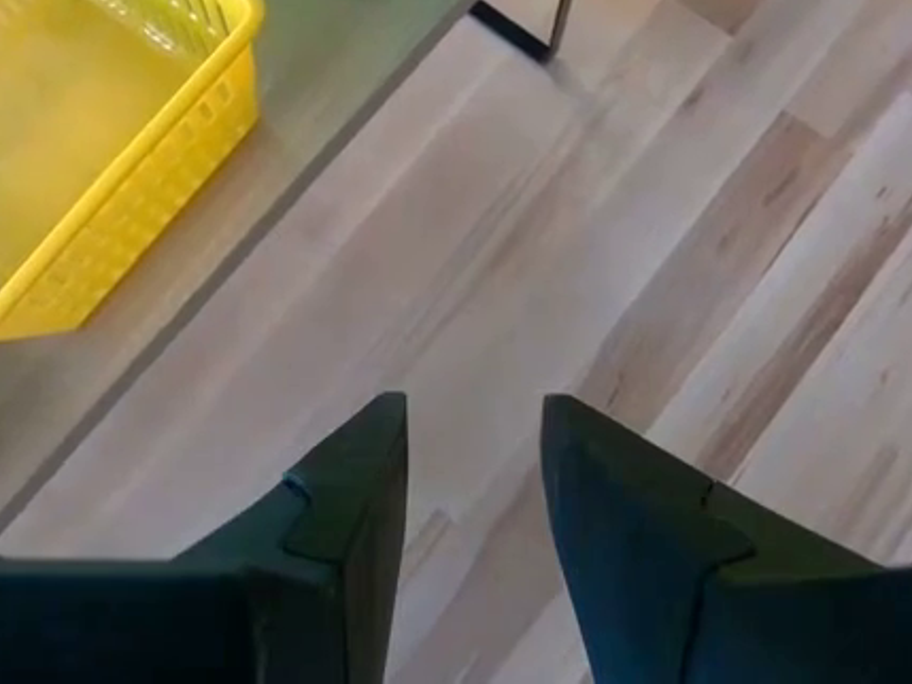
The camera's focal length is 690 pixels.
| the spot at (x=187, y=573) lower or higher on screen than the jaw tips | Lower |
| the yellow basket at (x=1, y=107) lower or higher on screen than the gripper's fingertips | Higher |
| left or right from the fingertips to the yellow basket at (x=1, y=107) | Left |
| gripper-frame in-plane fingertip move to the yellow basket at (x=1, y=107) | 0.151 m to the left, 0.041 m up |
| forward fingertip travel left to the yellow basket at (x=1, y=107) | 0.139 m |
